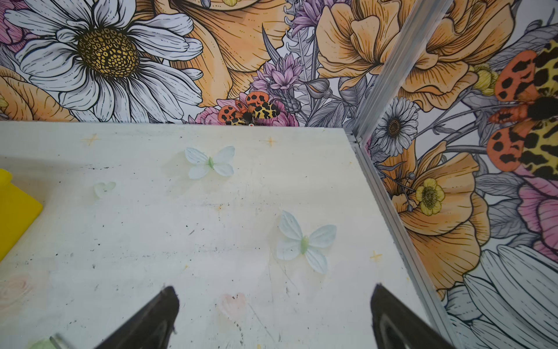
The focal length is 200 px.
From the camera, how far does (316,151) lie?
0.444 m

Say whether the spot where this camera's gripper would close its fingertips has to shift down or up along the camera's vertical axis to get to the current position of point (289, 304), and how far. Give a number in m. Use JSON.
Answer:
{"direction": "down", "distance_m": 0.109}

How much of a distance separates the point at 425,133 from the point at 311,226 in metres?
0.275

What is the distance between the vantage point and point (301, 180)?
0.393m

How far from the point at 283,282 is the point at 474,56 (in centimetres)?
42.1

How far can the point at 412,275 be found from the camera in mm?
320

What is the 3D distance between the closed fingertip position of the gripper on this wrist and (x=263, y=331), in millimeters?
207

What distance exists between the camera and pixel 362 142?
0.533 m

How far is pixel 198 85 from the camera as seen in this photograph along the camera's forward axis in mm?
422

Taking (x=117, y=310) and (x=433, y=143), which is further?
(x=433, y=143)

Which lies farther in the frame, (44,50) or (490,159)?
(44,50)

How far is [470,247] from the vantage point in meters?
0.299

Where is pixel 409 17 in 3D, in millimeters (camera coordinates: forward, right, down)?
(357, 247, -283)

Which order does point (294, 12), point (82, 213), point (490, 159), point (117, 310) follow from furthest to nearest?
point (294, 12)
point (82, 213)
point (490, 159)
point (117, 310)

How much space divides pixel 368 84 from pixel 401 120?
10.9cm

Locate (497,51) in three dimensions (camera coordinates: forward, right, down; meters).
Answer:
(0.263, 0.300, -0.166)

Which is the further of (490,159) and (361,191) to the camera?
(361,191)

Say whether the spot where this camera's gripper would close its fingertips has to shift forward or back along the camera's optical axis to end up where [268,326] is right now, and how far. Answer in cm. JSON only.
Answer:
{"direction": "forward", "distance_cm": 16.3}

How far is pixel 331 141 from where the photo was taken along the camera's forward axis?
47.0cm

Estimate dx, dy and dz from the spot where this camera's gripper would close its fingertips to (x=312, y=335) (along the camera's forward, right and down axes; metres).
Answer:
(0.164, 0.052, 0.138)

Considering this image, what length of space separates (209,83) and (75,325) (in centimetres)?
41.9

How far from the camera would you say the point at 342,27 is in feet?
1.194

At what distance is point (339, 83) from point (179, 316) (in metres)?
0.503

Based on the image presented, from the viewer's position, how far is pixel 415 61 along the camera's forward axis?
1.262 ft

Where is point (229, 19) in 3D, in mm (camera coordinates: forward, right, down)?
(340, -78, -266)

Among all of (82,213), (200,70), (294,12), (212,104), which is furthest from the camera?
(212,104)

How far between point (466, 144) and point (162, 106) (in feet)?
1.916
